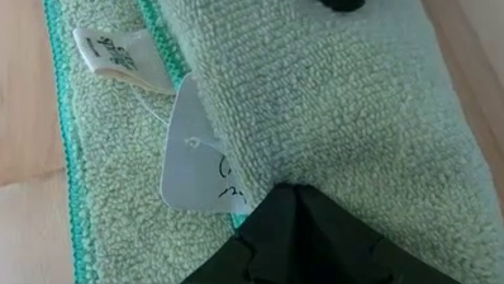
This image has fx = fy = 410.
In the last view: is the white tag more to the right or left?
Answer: left
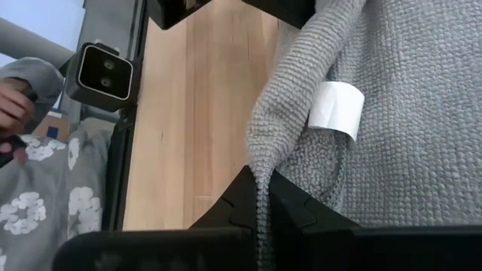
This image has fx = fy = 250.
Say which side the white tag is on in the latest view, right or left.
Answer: right
